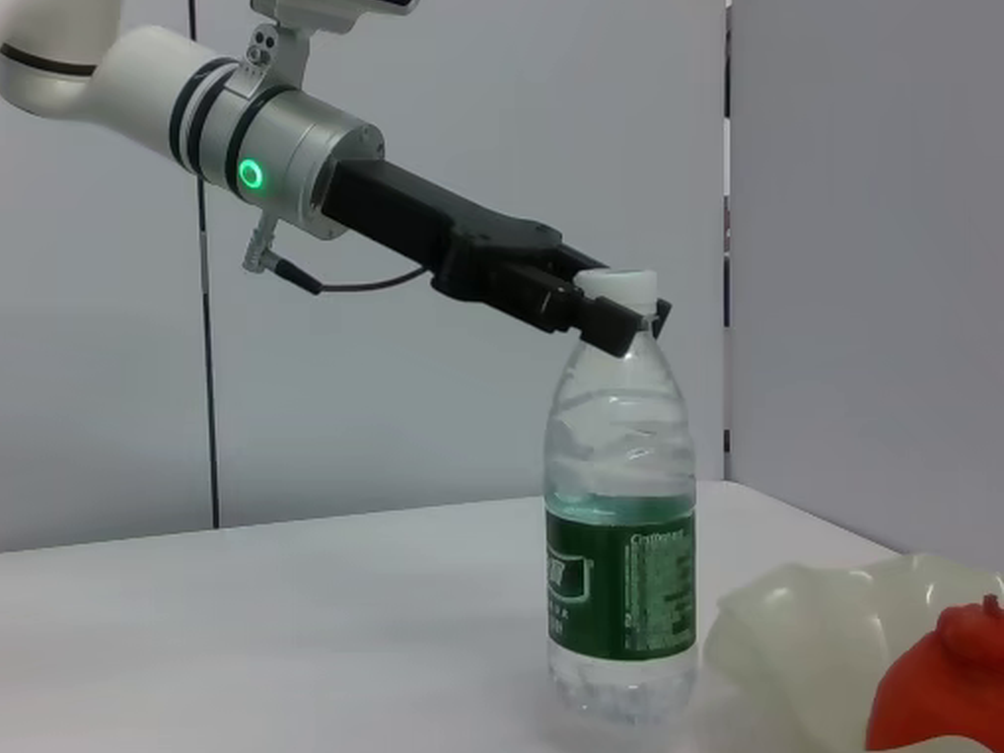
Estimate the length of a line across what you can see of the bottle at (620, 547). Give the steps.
Actual span ≈ 18.0 cm
Edge pixels: (620, 273), (620, 724)
Span in the image = 724 − 273 = 451 px
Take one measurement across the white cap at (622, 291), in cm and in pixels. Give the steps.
Actual span ≈ 3.0 cm
Edge pixels: (580, 289), (655, 293)
Span in the image = √((655 − 580)² + (293 − 289)²) = 75 px
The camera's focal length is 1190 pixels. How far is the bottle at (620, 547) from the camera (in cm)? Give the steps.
Depth = focal length × actual span / span in the image = 1190 × 18.0 / 451 = 47.5 cm
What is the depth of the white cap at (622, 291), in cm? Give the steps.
Depth = focal length × actual span / span in the image = 1190 × 3.0 / 75 = 47.6 cm
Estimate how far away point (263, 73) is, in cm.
54.3
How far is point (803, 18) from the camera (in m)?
0.821
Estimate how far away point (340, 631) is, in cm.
65.2
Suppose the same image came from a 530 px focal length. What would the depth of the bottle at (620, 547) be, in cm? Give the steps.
Depth = focal length × actual span / span in the image = 530 × 18.0 / 451 = 21.2 cm
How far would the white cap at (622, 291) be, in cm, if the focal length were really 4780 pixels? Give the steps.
Depth = focal length × actual span / span in the image = 4780 × 3.0 / 75 = 191.2 cm
